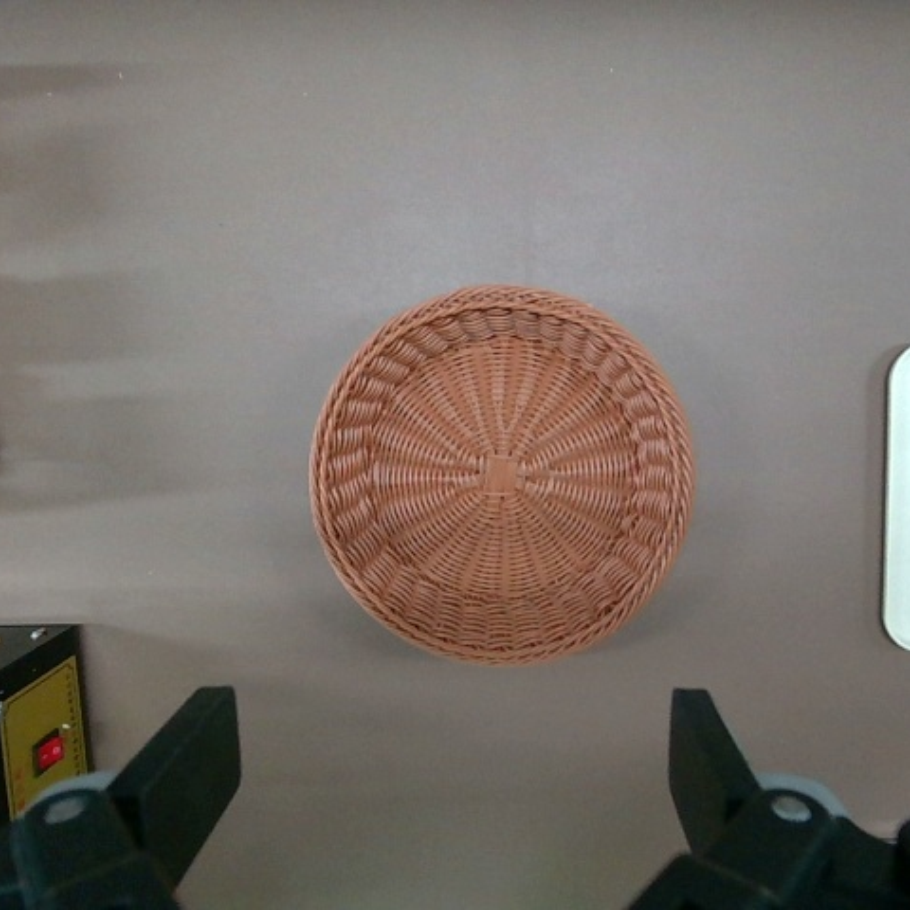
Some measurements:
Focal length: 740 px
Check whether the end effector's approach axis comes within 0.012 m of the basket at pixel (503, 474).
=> No
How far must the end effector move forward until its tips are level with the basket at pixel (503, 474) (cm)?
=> That'd be 43.7 cm.
